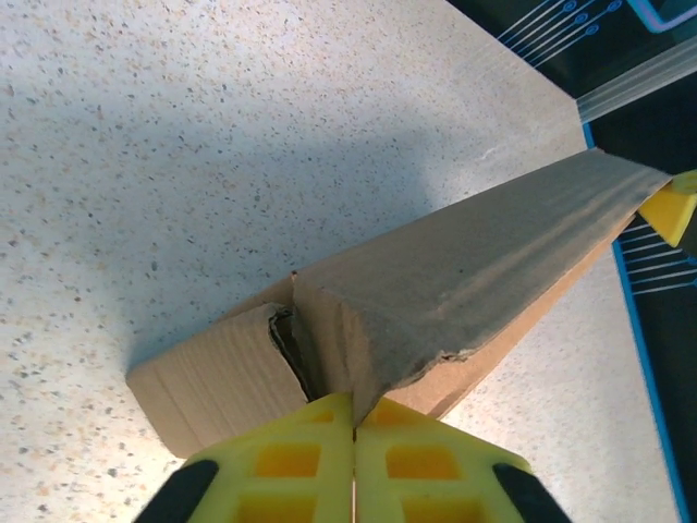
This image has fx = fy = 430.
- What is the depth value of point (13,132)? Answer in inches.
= 8.4
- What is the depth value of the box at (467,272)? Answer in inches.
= 4.4
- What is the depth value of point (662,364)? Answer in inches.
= 26.5
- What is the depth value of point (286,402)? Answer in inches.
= 4.8
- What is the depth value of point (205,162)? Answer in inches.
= 10.8
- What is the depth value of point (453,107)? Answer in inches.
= 19.4
